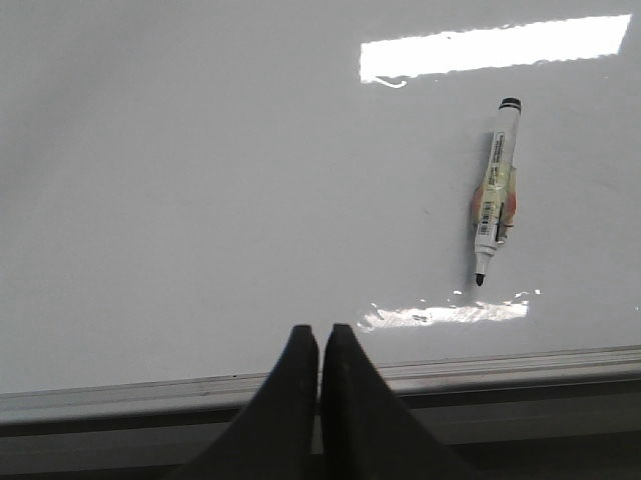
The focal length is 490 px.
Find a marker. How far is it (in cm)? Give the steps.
Pixel: (495, 197)
Opposite edges: (491, 257), (499, 107)
Apparent size = sqrt((499 - 491)^2 + (257 - 107)^2) = 150 px
True size ≈ 11.0 cm
Distance = focal length * true size / apparent size = 490 * 11.0 / 150 = 35.9 cm
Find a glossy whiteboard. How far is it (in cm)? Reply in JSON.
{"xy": [216, 185], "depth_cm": 37.1}
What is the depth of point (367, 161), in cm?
37.2
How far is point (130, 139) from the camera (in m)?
0.385
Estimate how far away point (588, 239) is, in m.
0.350
